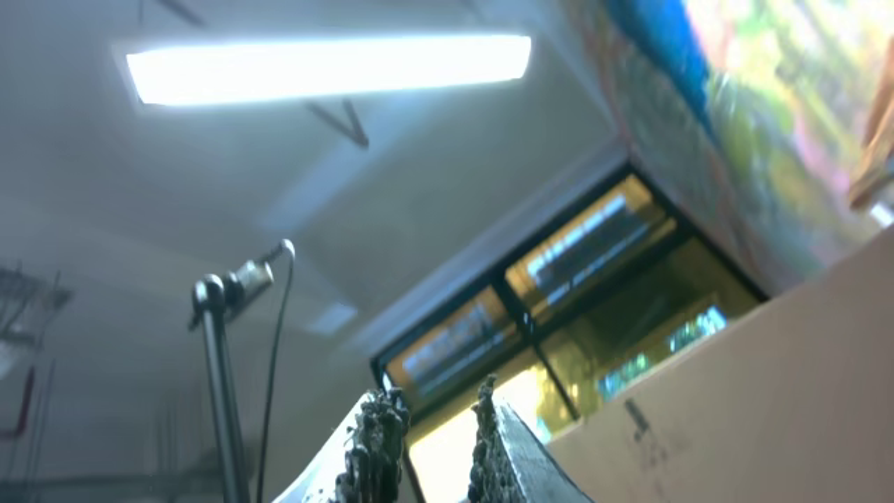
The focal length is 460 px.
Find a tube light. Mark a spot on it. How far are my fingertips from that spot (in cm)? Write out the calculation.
Where the fingertips would meet: at (441, 415), depth ≈ 9.5 cm
Tube light: at (243, 71), depth ≈ 129.6 cm
Ahead = object depth − fingertip depth = 129.6 − 9.5 = 120.1 cm
Right of the fingertips ≈ -57.2 cm
Down from the fingertips ≈ -54.5 cm
Distance = √(ahead² + right² + down²) = √(120.1² + (-57.2)² + (-54.5)²) = 143.8 cm
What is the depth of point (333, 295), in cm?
301.3
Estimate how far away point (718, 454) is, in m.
0.835
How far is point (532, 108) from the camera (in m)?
2.456
